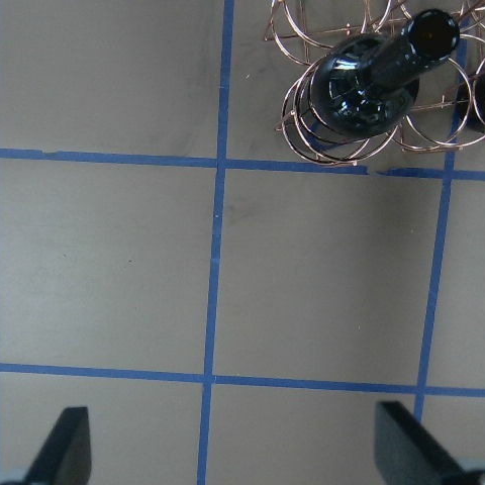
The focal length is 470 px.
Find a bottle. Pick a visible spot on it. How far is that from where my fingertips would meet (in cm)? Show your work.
Where the fingertips would meet: pixel (229, 415), depth ≈ 16.0 cm
Bottle: pixel (364, 88), depth ≈ 30.3 cm
Forward = object depth − fingertip depth = 30.3 − 16.0 = 14.3 cm
Right of the fingertips ≈ 9.7 cm
Down from the fingertips ≈ -15.8 cm
Distance = √(forward² + right² + down²) = √(14.3² + 9.7² + (-15.8)²) = 23.4 cm
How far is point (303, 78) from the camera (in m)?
0.371
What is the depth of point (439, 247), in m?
0.500
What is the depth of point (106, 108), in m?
0.488
